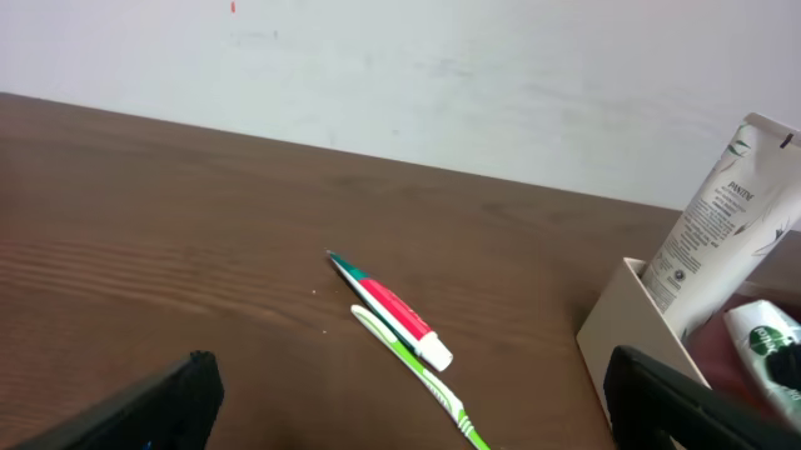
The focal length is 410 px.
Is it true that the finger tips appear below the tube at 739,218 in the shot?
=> yes
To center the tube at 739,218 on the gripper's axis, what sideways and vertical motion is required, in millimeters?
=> 207 mm to the right; 33 mm down
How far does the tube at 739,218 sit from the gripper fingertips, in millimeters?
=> 261 mm
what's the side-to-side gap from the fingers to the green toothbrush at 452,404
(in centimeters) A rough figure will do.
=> 3 cm to the right
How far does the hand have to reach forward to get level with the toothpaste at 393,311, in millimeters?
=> 188 mm
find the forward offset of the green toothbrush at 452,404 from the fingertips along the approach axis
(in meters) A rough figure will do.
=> 0.12 m
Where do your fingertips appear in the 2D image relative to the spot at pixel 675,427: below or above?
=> above
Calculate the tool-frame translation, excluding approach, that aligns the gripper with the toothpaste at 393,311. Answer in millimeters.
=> 8 mm to the left; 131 mm down
